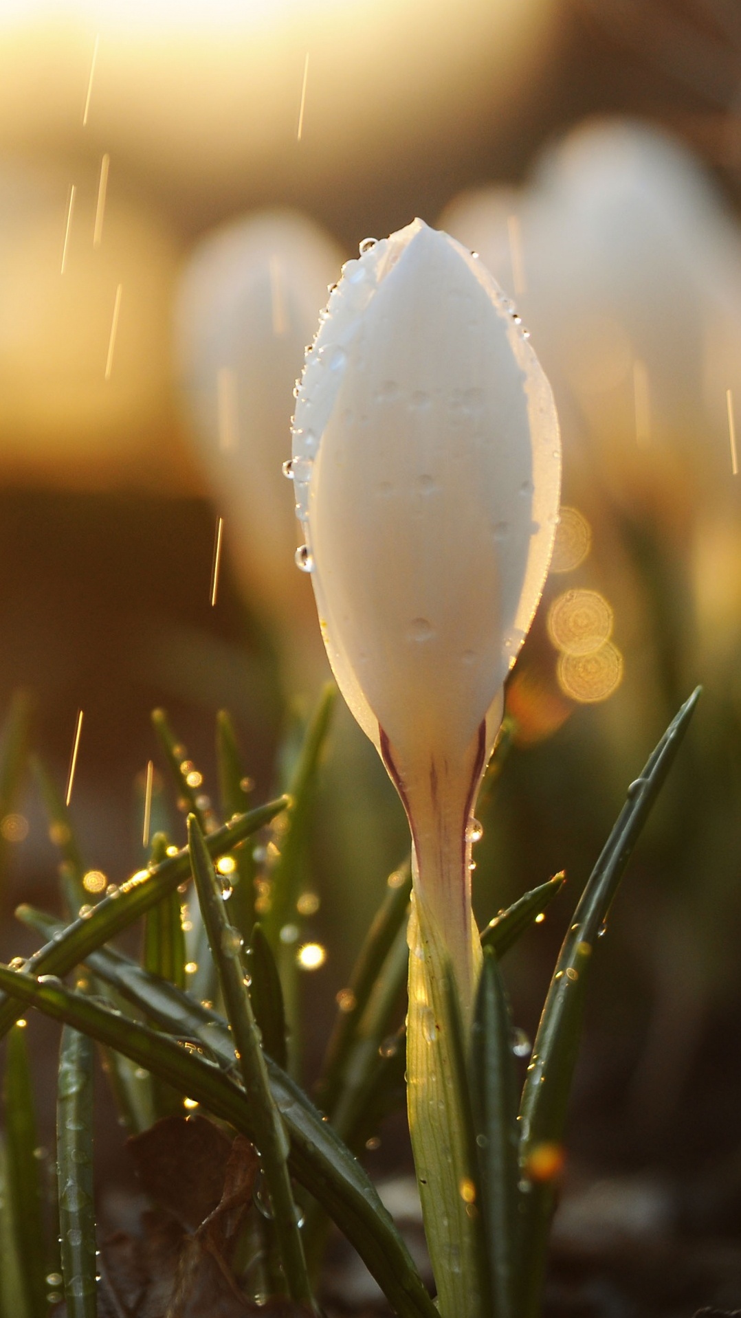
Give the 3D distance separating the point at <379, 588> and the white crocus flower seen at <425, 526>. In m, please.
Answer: 0.005 meters
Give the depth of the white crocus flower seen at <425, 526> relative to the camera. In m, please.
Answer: 0.105 meters
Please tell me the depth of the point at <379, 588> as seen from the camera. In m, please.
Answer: 0.106 meters
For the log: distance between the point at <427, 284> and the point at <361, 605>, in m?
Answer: 0.022 meters
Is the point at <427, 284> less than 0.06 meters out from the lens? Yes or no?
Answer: No
